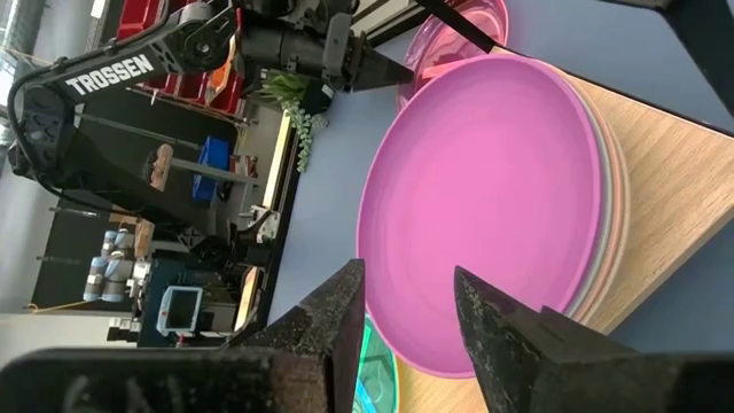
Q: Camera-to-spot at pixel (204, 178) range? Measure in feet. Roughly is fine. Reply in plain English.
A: Its depth is about 11ft.
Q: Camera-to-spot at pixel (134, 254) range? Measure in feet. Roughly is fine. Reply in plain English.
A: Its depth is about 8ft.
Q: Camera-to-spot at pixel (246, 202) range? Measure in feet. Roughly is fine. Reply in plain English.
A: Its depth is about 10ft.
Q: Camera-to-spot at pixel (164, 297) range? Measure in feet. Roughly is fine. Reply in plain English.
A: Its depth is about 8ft.
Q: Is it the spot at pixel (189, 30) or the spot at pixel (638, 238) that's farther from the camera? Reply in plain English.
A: Probably the spot at pixel (189, 30).
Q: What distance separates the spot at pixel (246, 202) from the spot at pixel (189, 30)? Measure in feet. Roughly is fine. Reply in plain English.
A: approx 9ft
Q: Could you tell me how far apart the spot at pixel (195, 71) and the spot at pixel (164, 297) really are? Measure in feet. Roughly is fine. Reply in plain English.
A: The distance is about 8ft.
